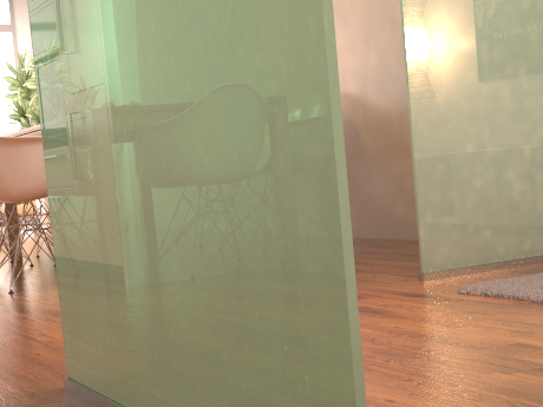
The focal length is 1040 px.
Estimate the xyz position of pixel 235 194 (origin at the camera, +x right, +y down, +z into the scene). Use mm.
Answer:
(-53, -14, 1530)

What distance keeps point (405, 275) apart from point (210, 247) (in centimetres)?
257

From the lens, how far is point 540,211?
4.15m

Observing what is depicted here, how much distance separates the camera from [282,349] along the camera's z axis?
1446 millimetres

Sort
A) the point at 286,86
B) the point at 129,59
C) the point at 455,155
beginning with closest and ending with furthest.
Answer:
the point at 286,86 < the point at 129,59 < the point at 455,155

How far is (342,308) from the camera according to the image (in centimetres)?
129

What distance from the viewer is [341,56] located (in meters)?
6.11

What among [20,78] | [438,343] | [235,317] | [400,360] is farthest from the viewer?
[20,78]

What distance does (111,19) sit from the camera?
6.31 feet

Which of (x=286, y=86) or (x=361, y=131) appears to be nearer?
(x=286, y=86)

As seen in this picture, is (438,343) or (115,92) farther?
(438,343)

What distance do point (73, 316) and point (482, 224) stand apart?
210 cm

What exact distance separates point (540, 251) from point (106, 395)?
242cm

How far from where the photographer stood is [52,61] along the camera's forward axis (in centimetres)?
228

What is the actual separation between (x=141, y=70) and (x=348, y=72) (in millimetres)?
4331

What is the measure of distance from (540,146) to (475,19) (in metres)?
0.57

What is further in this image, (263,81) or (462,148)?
(462,148)

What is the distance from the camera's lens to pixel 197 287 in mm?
1690

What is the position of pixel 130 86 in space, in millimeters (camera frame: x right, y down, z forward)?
(-254, -210, 1869)

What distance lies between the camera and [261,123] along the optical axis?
1435 mm

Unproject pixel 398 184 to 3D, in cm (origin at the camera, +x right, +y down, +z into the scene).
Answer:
(68, -10, 573)

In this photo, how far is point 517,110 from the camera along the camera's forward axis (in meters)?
4.10

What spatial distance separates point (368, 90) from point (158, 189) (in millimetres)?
4209
